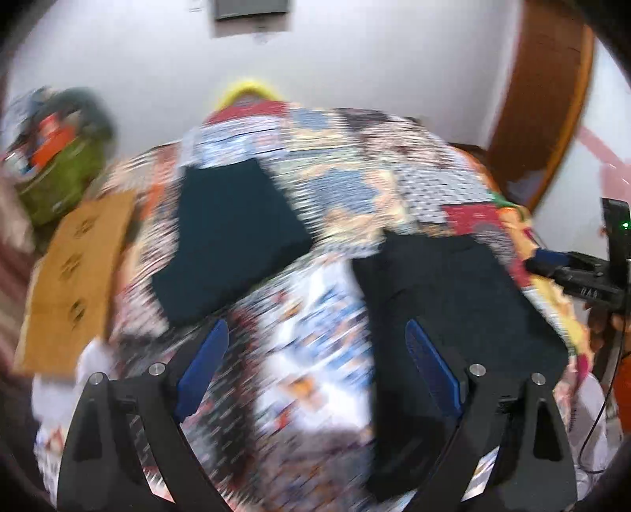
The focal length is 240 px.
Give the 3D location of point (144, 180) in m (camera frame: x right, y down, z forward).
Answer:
(-0.556, -0.239, 0.612)

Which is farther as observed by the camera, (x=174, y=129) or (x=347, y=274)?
(x=174, y=129)

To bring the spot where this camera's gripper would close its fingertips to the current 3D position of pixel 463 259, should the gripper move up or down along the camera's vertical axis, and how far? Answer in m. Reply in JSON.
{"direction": "up", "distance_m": 0.029}

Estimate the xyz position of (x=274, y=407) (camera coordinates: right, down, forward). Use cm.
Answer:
(-3.4, 12.4, 16.6)

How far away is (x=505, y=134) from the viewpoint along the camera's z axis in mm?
1447

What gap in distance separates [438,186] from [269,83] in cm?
116.2

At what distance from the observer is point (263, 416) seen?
16.5cm

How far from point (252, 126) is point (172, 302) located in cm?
46.5

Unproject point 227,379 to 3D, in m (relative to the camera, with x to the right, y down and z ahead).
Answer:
(-0.102, 0.145, 0.240)

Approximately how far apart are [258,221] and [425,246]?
0.751ft

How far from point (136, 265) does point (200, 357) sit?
13.52 inches

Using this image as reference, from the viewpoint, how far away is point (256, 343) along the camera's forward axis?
9.32 inches

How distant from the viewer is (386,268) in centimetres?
24.0

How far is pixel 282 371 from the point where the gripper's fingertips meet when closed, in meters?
0.088

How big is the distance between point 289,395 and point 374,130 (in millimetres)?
615

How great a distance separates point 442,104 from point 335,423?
2.060m

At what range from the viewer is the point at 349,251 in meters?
0.272

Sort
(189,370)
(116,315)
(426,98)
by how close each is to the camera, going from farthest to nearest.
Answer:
(426,98) > (116,315) > (189,370)

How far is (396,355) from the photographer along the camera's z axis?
17.4cm

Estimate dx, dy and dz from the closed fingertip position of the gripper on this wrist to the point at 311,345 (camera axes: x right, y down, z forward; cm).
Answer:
(-0.4, 4.2, 6.4)

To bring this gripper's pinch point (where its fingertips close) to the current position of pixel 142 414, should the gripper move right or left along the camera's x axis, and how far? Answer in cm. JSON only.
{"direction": "left", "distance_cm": 4.8}

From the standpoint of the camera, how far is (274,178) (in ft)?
1.458

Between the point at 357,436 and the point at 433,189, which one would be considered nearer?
the point at 357,436

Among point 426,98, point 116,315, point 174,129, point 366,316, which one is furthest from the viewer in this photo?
point 426,98

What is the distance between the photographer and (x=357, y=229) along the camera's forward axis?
30.0cm

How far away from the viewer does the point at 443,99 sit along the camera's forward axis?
1.394 meters

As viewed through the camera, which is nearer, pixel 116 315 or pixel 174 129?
pixel 116 315
